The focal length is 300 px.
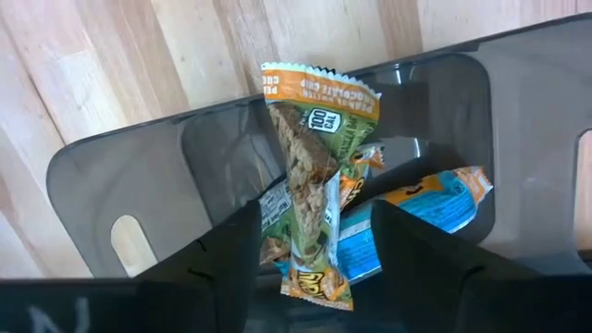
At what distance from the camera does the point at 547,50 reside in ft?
0.465

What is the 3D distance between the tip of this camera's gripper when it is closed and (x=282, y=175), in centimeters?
7.5

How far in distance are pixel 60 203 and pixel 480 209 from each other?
0.673 ft

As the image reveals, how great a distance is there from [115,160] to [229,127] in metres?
0.063

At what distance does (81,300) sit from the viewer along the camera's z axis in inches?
1.38

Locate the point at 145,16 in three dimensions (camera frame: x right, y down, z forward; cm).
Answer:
(-7.9, -7.9, 15.9)

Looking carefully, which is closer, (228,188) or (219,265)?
(219,265)

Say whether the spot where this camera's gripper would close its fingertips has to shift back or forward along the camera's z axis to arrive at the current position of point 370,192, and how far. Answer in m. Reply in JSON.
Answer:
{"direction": "forward", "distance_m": 0.069}

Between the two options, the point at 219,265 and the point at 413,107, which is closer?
the point at 219,265

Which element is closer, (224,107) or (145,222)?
(224,107)

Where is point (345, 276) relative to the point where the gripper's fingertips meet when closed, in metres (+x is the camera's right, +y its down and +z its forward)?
(0.017, 0.042, 0.053)

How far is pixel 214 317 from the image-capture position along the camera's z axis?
0.196 ft

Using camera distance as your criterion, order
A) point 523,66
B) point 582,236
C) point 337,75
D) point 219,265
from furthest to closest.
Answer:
point 582,236, point 523,66, point 337,75, point 219,265

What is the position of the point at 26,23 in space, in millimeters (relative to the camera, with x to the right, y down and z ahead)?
(-151, -79, 169)

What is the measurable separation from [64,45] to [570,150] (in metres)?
0.284

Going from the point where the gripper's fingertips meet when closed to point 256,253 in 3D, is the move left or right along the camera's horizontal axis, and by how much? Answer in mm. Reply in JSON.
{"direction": "left", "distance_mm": 22}

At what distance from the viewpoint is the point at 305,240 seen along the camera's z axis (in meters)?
0.124

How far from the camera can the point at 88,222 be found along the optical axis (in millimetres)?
120

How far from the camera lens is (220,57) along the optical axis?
6.41 inches

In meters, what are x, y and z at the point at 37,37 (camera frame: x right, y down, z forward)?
(-0.147, -0.072, 0.171)

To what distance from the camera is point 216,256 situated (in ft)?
0.214

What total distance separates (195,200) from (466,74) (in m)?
0.172

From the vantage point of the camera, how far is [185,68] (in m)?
0.167

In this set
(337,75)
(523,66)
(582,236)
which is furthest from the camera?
(582,236)

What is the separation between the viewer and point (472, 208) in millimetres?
148

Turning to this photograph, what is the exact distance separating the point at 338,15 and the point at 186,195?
140 mm

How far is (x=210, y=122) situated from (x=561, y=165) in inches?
7.66
